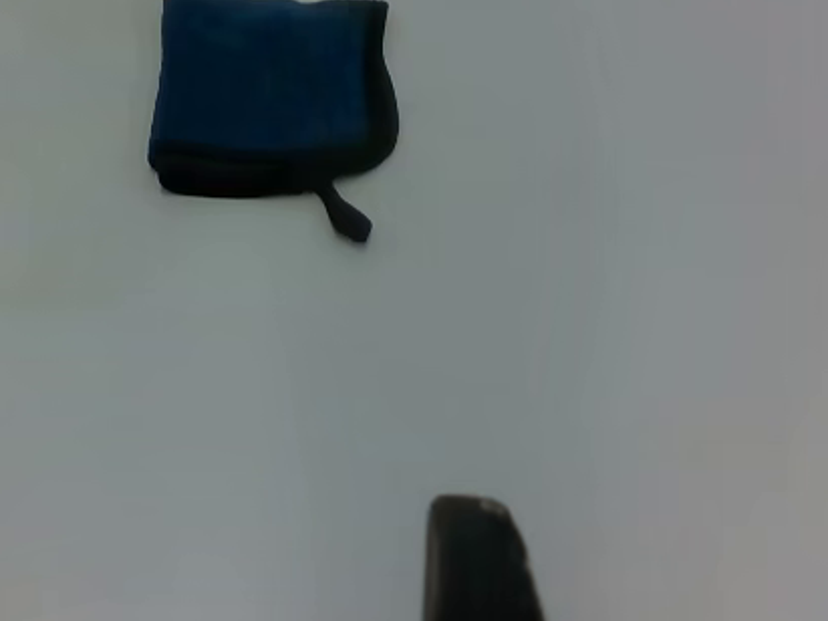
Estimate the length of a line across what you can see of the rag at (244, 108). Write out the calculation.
True size ≈ 11.5 cm
Edges: (157, 100), (397, 124)
Apparent size = √((397 − 157)² + (124 − 100)²) = 241 px
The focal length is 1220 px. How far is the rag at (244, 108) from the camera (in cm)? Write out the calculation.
Distance from the camera = focal length × true size ÷ apparent size = 1220 × 11.5 ÷ 241 = 58.2 cm
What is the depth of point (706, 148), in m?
0.582
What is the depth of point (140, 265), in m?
0.551
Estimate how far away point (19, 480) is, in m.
0.497
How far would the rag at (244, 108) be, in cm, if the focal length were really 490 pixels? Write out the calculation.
Distance from the camera = focal length × true size ÷ apparent size = 490 × 11.5 ÷ 241 = 23.4 cm
